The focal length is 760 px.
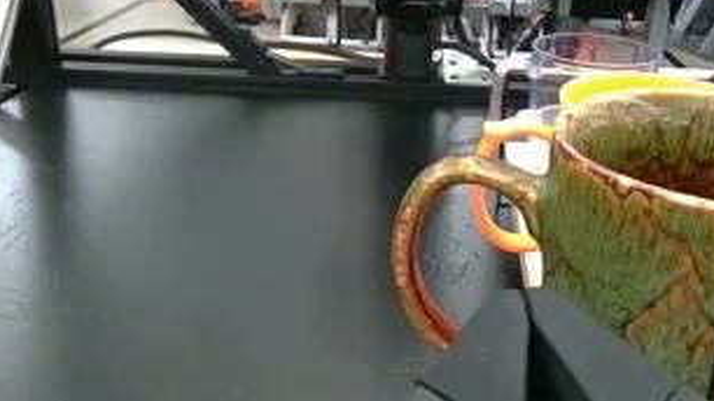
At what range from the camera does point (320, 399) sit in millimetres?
345

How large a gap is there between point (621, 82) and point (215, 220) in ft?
0.93

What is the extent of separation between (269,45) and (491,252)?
42.3 cm

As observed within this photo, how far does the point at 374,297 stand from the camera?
1.381 feet

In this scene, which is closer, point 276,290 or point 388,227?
point 276,290

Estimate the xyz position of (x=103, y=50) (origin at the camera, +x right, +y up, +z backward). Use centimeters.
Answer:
(-26.5, 16.0, -83.1)

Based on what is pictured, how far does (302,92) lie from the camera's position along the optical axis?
745 millimetres

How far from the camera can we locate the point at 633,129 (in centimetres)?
23.0

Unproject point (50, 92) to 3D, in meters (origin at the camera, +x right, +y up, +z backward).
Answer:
(-0.288, 0.104, -0.750)

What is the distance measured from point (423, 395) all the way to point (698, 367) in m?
0.12

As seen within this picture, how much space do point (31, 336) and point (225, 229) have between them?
0.446 ft

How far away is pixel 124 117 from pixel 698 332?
0.60 meters

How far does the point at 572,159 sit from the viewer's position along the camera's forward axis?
176 mm

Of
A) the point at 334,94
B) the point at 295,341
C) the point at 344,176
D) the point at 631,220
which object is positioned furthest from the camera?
the point at 334,94

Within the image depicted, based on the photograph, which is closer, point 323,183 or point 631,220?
point 631,220

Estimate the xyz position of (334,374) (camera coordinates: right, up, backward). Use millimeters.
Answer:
(-9, -82, -360)

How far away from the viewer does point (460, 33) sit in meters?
0.75

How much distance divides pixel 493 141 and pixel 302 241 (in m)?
0.20

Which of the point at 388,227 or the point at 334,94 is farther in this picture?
the point at 334,94

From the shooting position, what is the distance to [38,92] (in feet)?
2.46

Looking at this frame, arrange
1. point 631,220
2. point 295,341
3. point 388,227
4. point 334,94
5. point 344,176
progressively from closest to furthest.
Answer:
point 631,220
point 295,341
point 388,227
point 344,176
point 334,94

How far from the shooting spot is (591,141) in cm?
22.2

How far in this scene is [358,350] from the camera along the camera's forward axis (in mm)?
377
